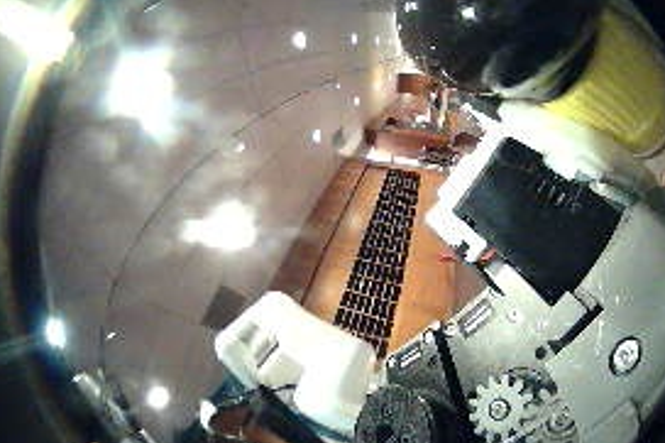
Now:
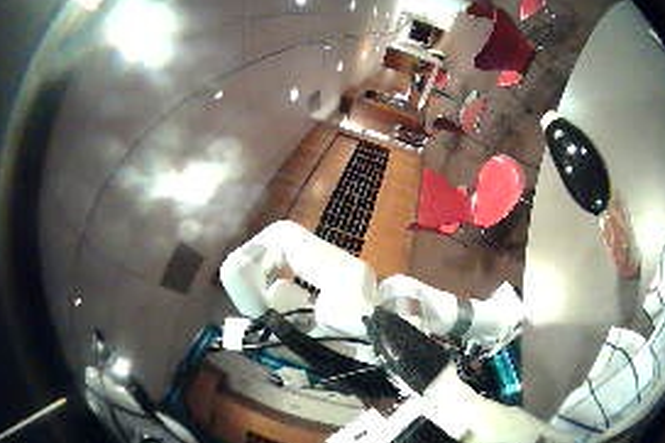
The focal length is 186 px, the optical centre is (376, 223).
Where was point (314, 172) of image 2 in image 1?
[348, 207]
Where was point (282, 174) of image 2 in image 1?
[317, 213]
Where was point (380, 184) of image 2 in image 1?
[414, 210]
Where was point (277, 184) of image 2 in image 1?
[313, 223]
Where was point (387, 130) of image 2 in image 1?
[414, 155]
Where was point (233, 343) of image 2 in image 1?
[204, 421]
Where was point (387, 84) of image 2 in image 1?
[406, 109]
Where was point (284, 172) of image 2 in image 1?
[319, 211]
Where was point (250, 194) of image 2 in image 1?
[287, 235]
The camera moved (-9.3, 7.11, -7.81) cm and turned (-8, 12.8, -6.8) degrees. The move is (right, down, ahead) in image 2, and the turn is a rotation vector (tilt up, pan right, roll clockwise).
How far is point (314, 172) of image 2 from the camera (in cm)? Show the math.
Same point in image 1: (348, 207)
Lens distortion: small
Corrected for the turn = (348, 207) rotated by (8, -12.8, 6.8) degrees = (306, 172)
Disparity in x = 306 - 314 = -8 px, too small to triangulate
Depth by eye ~ 375.4 cm
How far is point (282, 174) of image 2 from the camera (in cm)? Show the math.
Same point in image 1: (317, 213)
Lens distortion: too large to triangulate
Depth by eye ~ 356.2 cm
